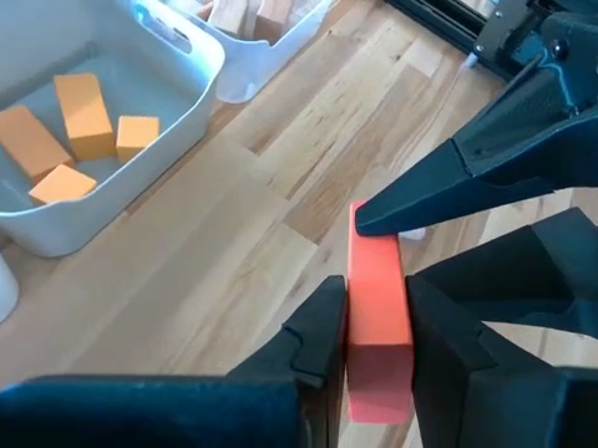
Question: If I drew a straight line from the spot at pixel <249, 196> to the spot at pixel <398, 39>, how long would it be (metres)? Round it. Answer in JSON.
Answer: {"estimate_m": 0.31}

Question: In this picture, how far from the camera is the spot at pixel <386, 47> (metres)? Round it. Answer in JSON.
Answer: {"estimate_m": 0.49}

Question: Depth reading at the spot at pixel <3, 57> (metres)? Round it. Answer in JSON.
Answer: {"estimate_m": 0.32}

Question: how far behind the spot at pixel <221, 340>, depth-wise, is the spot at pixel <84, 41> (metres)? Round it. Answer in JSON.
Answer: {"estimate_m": 0.07}

